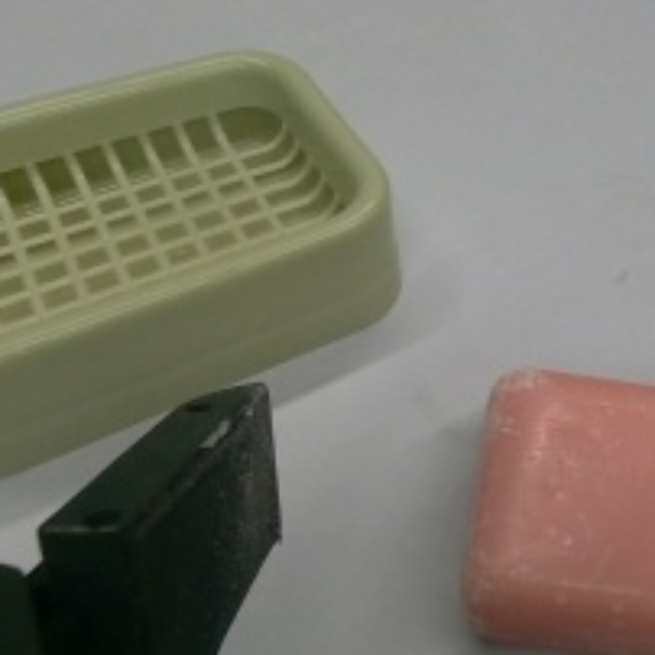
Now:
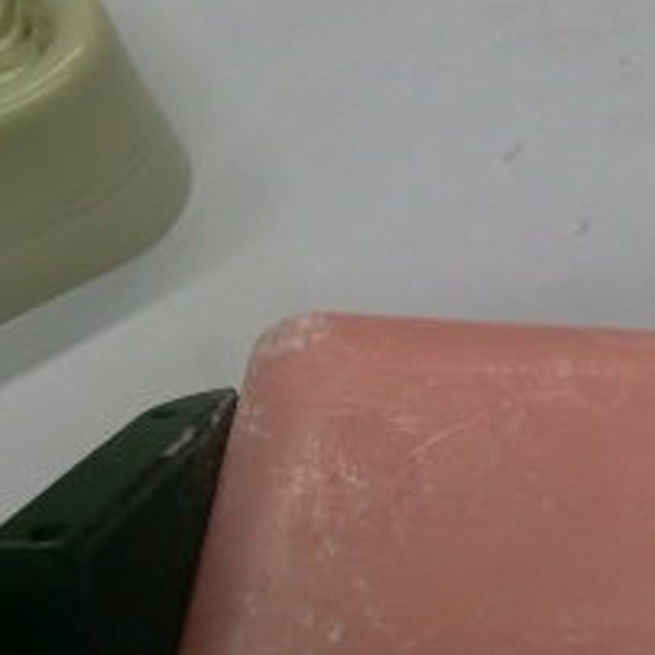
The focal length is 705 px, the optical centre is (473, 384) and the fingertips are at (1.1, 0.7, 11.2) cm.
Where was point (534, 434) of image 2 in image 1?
out of view
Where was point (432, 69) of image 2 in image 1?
[564, 217]
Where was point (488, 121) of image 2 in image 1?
[603, 255]
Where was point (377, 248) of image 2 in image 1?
[530, 334]
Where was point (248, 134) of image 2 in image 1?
[438, 252]
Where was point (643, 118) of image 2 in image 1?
out of view
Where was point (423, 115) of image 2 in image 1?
[558, 247]
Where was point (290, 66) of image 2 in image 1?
[465, 207]
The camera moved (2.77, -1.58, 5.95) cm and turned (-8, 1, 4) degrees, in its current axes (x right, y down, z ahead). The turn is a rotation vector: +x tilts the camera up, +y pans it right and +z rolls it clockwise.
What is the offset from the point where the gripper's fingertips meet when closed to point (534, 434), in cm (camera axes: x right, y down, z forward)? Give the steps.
Same point in image 1: out of view, so can't triangulate
Estimated depth ≈ 7.3 cm
Right of the camera = (x - centre x) * depth / focal length = (534 - 473) * 7.3 / 705 = 0.6 cm
Down from the camera = (y - centre y) * depth / focal length = (434 - 384) * 7.3 / 705 = 0.5 cm
Offset = (right, down, depth) - fingertips = (0.6, 0.5, 7.3) - (1.1, 0.7, 11.2) = (-0.5, -0.2, -3.9) cm
Between the fingers? maybe
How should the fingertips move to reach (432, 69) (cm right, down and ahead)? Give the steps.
Same point in image 1: (564, 217)
Lens distortion: small
Without the rotation = (564, 217) rotated by (8, -1, -4) degrees = (539, 103)
Disparity in x = 539 - 432 = 107 px
Pixels from centre = 539 - 473 = 66 px
Depth = (focal length * move right - pixels from centre * move ahead) / disparity = (705 * 2.77 - 66 * 5.95) / 107 = (1952.85 - 392.7) / 107 = 1560.15 / 107 = 14.6 cm
Right of the camera = (x - centre x) * depth / focal length = (432 - 473) * 14.6 / 705 = -0.8 cm
Down from the camera = (y - centre y) * depth / focal length = (69 - 384) * 14.6 / 705 = -6.5 cm
Offset = (right, down, depth) - fingertips = (-0.8, -6.5, 14.6) - (1.1, 0.7, 11.2) = (-1.9, -7.2, 3.4) cm
Between the fingers? no
